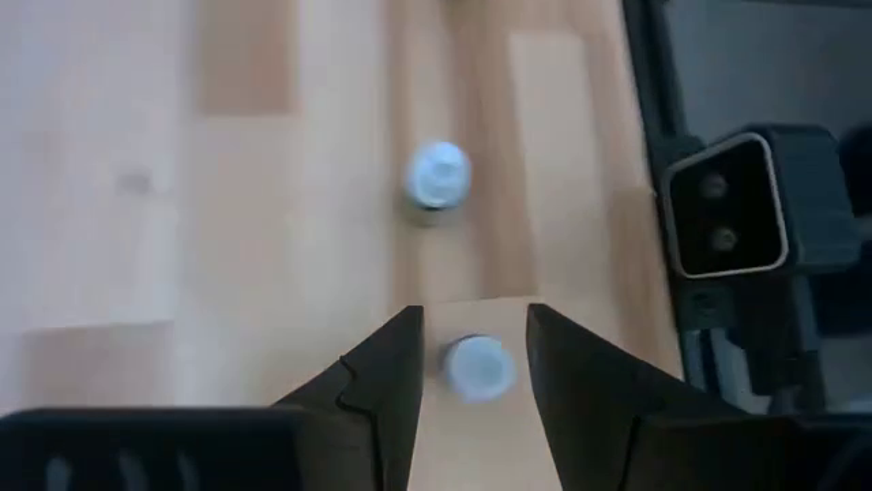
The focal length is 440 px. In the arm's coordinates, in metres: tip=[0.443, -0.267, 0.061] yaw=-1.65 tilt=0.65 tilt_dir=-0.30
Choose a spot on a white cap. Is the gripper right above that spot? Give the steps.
White cap: at (480, 363)
Going straight down, the gripper lands at: (464, 333)
Error right in the image ~ 0.003 m
Error up in the image ~ -0.008 m
Image right, in the arm's axes = (cos(yaw), sin(yaw)) = (cos(-1.65), sin(-1.65)) = (-0.079, -0.997)
Image up, in the arm's axes = (-sin(yaw), cos(yaw)) = (0.997, -0.079)
Move = error right * image right + error up * image up = 0.003 * (-0.079, -0.997) + (-0.008) * (0.997, -0.079) = (-0.008, -0.002) m
Target = tip + move = (0.443, -0.267) + (-0.008, -0.002) = (0.435, -0.269) m
Distance to move = sqrt((-0.008)**2 + (-0.002)**2) = 0.008 m
Lined up (within 0.02 m)? 0.008 < 0.02, so yes
